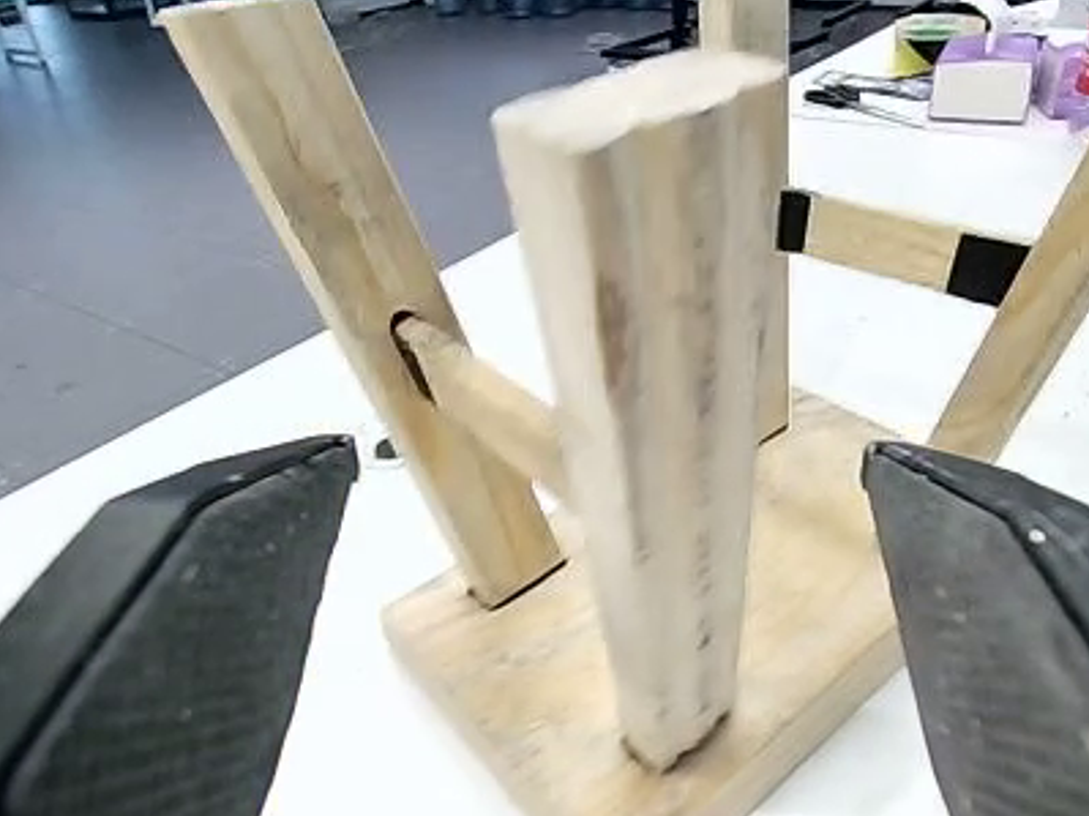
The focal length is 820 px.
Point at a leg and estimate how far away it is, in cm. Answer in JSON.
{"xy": [260, 58], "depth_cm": 18.5}
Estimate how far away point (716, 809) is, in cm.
22.6
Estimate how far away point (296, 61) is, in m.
0.190
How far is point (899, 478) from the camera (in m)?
0.089
